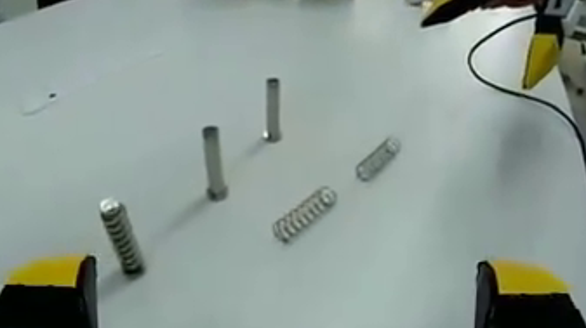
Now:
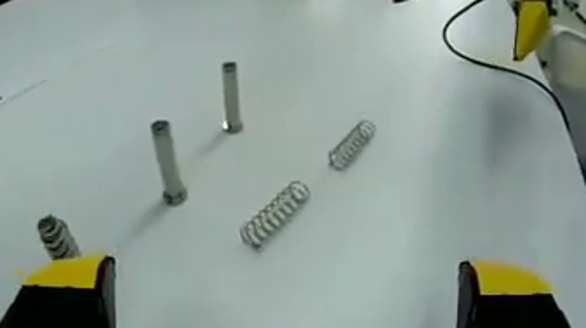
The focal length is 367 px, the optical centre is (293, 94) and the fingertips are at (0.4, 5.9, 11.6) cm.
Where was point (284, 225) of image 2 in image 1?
[312, 224]
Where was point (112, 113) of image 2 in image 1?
[158, 117]
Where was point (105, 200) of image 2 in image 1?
[152, 192]
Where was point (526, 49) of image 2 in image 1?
[534, 79]
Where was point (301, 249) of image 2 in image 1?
[328, 250]
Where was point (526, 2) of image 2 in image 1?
[537, 35]
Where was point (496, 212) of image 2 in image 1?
[504, 226]
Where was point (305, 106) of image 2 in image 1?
[339, 121]
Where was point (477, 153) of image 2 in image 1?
[493, 172]
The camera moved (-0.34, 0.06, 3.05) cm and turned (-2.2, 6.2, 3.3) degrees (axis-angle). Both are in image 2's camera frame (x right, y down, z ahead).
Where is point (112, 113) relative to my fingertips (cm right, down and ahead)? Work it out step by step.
Same point in image 1: (158, 117)
Lens distortion: too large to triangulate
Depth ≈ 31.5 cm
Right of the camera ≈ -17.1 cm
Down from the camera ≈ 1.8 cm
From the fingertips = (right, down, depth) - fingertips = (-17.1, 1.8, 31.5) - (0.4, 5.9, 11.6) = (-17.5, -4.1, 19.9) cm
Between the fingers? no
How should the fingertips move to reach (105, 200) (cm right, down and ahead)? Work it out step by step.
Same point in image 1: (152, 192)
Lens distortion: too large to triangulate
Depth ≈ 22.0 cm
Right of the camera ≈ -12.9 cm
Down from the camera ≈ 7.3 cm
From the fingertips = (right, down, depth) - fingertips = (-12.9, 7.3, 22.0) - (0.4, 5.9, 11.6) = (-13.3, 1.4, 10.4) cm
Between the fingers? no
